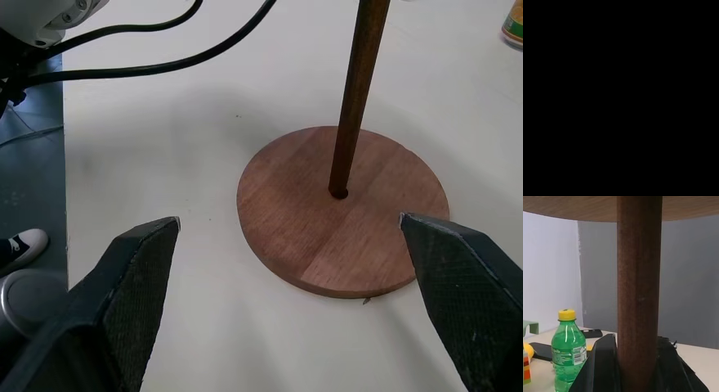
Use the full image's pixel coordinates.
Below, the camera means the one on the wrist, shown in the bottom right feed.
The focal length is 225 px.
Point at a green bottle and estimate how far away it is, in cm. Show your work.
Position in the image: (569, 352)
Edge pixels: (552, 354), (586, 351)
Span in the image = √((586 - 552)² + (354 - 351)²) = 34 px
Physical span ≈ 5.7 cm
Distance = focal length · physical span / span in the image = 225 · 5.7 / 34 = 37.7 cm
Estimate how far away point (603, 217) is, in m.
0.12
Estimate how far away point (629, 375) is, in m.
0.07
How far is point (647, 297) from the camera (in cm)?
6.4
